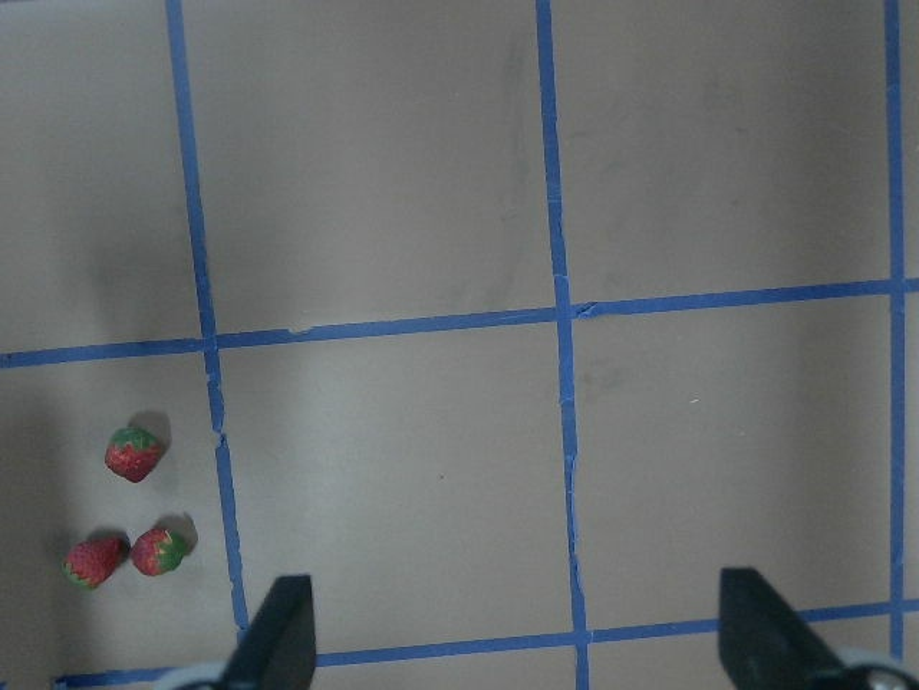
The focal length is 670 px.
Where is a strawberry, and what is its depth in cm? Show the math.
Pixel: (91, 561)
Endpoints: (81, 543), (111, 574)
Size in the image = sqrt((111 - 81)^2 + (574 - 543)^2) = 43 px
True size ≈ 2.9 cm
Depth = focal length * true size / size in the image = 670 * 2.9 / 43 = 45.2 cm
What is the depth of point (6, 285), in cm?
44.9
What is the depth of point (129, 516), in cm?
46.7
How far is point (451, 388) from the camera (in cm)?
46.4
